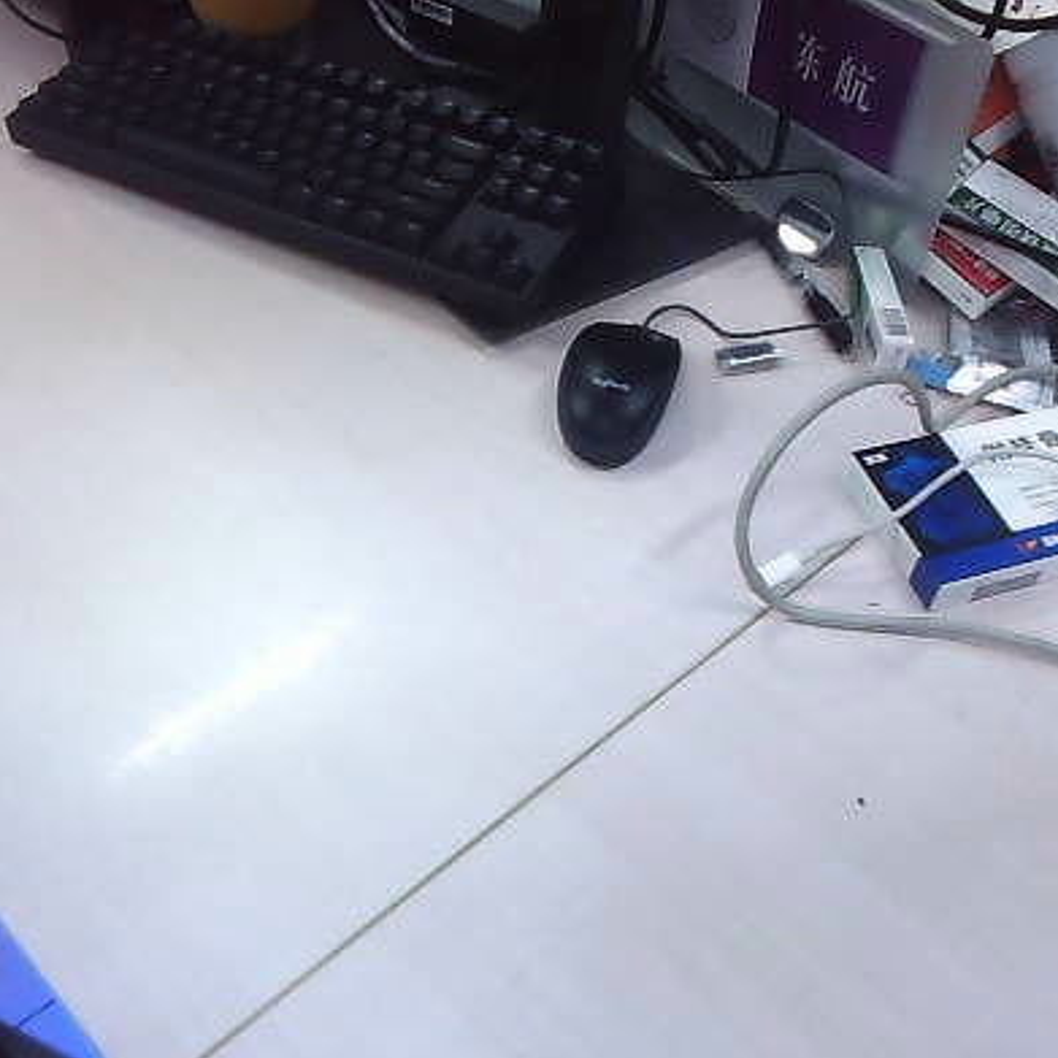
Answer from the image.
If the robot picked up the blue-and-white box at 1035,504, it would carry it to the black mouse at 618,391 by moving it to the left in the frame.
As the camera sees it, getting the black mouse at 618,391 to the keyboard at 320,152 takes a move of 0.18 meters to the left, 0.16 meters up and 0.09 meters forward.
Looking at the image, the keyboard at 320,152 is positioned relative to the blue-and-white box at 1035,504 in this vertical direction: up.
